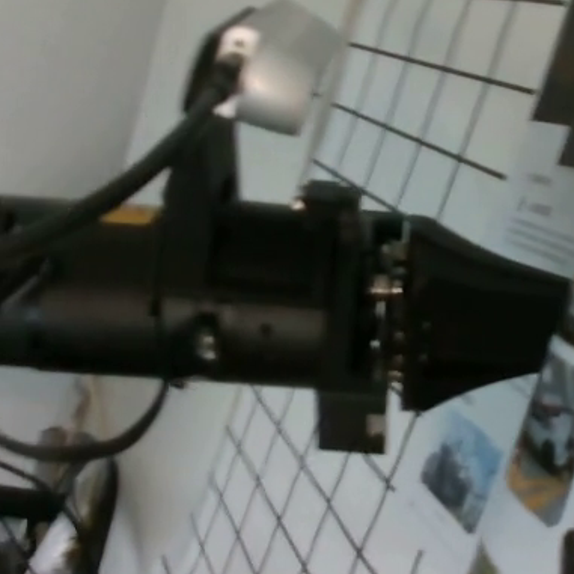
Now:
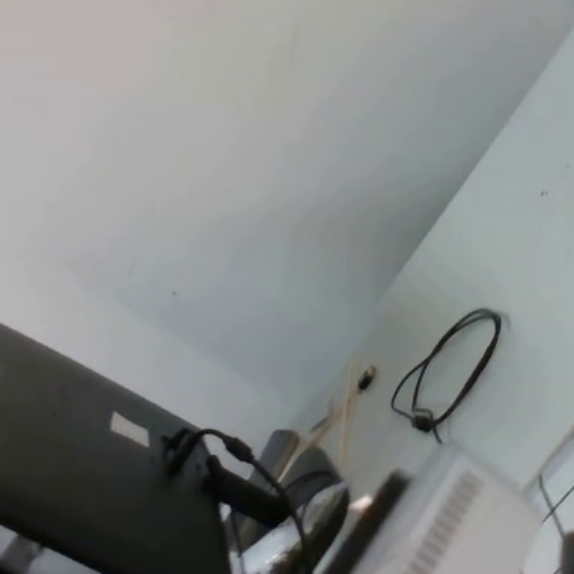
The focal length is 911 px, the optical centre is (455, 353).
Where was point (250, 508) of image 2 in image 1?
[17, 509]
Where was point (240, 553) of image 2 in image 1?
[27, 560]
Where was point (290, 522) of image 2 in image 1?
[62, 515]
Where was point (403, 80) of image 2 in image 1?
[48, 41]
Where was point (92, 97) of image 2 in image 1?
out of view
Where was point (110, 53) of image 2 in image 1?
out of view
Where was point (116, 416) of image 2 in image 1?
out of view
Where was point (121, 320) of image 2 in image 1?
out of view
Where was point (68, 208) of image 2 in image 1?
out of view
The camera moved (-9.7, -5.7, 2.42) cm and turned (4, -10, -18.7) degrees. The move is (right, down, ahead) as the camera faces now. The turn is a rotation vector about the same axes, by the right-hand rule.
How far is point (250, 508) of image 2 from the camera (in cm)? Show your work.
Same point in image 1: (17, 509)
Lens distortion: too large to triangulate
Depth by eye ≈ 90.1 cm
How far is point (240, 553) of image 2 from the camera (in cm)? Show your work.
Same point in image 1: (27, 560)
Lens distortion: small
Corrected for the turn = (27, 560) rotated by (-4, 10, 18.7) degrees = (152, 494)
Parallax in x = 152 - 240 = -88 px
Pixels from centre = 152 - 455 = -303 px
Depth = (focal length × move right - pixels from centre × move ahead) / parallax = (911 × (-9.7) - (-303) × 2.42) / (-88) = (-8836.7 - (-733.26)) / (-88) = -8103.44 / (-88) = 92.1 cm
